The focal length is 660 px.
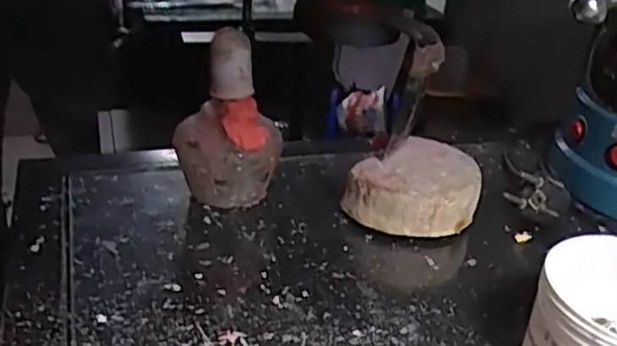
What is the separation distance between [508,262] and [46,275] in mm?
298

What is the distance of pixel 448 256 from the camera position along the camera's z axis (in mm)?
457

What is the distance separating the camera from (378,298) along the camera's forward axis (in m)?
0.392

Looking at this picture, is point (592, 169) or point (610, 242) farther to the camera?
point (592, 169)

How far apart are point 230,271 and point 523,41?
64.1cm

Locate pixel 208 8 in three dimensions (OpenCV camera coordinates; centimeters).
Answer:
(-16.5, -27.2, 108.7)

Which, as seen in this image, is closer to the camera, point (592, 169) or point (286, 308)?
point (286, 308)

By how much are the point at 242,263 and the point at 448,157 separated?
0.175m

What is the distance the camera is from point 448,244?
456 millimetres

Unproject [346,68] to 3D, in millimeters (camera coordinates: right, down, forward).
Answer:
(52, -144, 914)

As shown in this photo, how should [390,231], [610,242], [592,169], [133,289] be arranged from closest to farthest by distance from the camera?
[610,242] → [133,289] → [390,231] → [592,169]

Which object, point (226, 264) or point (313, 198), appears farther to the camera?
point (313, 198)

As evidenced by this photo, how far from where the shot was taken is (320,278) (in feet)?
1.320

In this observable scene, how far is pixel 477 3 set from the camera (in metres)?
1.054

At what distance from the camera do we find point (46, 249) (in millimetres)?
424

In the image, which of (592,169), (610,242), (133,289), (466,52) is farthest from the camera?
(466,52)

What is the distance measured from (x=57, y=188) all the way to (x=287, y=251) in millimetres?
188

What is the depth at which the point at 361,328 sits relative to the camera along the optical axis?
365mm

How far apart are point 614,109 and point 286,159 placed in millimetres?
252

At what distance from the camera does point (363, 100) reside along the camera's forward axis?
3.116 feet

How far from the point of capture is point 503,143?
61.3cm

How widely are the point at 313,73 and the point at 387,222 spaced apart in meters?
0.521

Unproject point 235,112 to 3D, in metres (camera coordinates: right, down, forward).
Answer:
(-0.049, -0.040, 0.440)
